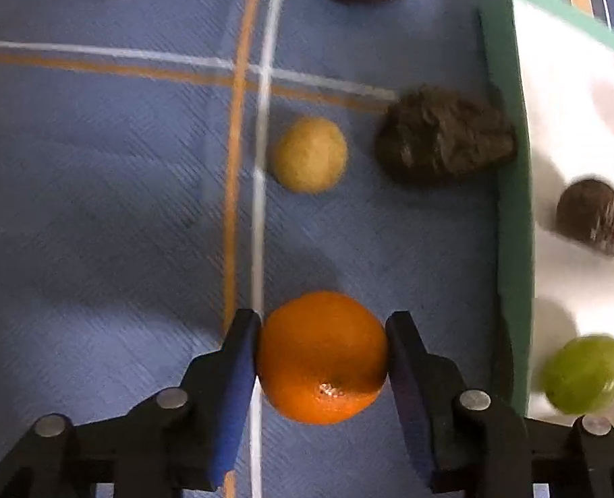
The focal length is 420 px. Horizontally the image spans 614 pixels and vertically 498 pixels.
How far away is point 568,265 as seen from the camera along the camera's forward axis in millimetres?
175

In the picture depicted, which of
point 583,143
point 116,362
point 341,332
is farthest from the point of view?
point 583,143

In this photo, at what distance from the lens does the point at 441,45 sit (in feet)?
0.55

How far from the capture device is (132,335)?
0.421 feet

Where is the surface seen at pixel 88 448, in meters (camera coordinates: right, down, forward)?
(-0.043, 0.040, 0.066)

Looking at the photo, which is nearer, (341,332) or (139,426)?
(139,426)

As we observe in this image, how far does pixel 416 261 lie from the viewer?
15.6 cm

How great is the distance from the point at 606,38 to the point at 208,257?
0.25 m

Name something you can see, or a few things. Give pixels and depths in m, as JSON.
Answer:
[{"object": "orange", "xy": [322, 358], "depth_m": 0.101}, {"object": "yellow fruit", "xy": [312, 164], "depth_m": 0.130}, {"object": "blue checked worktop", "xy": [7, 176], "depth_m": 0.120}, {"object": "dark wrinkled fruit", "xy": [443, 143], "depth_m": 0.134}]

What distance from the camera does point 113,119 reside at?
0.432ft

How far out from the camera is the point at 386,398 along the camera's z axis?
5.85 inches

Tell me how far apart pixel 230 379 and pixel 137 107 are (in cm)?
10.3

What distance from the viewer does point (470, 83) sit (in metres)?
0.17

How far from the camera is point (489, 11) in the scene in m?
0.17

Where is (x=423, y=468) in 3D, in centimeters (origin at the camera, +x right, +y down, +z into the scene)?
(2.2, 4.3, 7.0)

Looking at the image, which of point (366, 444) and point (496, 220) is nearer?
point (366, 444)

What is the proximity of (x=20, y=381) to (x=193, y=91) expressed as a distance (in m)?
0.12

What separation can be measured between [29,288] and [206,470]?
99 mm
